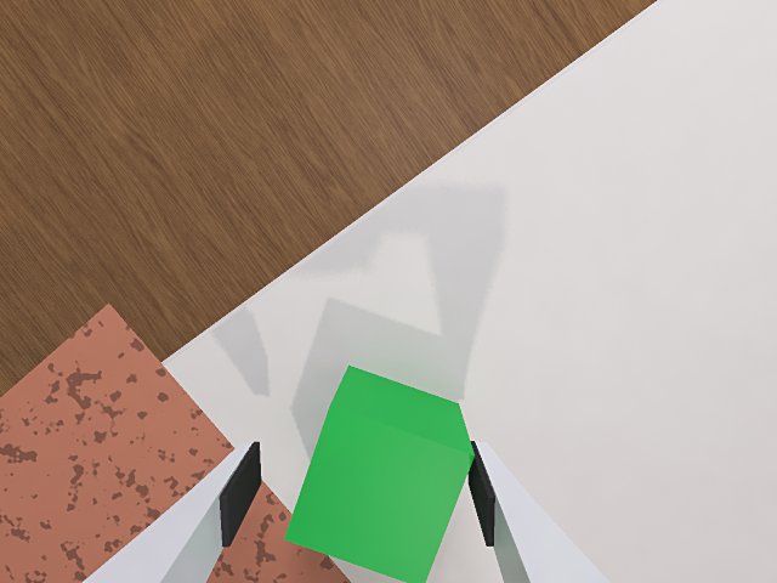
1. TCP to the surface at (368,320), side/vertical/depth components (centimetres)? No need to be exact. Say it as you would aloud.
Right: zero centimetres; up: four centimetres; forward: three centimetres.
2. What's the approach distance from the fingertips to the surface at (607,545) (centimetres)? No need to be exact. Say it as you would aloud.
Three centimetres.
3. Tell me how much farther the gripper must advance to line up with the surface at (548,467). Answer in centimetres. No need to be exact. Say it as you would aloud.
Three centimetres.
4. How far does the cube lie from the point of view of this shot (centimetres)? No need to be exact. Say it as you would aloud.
Fifteen centimetres.
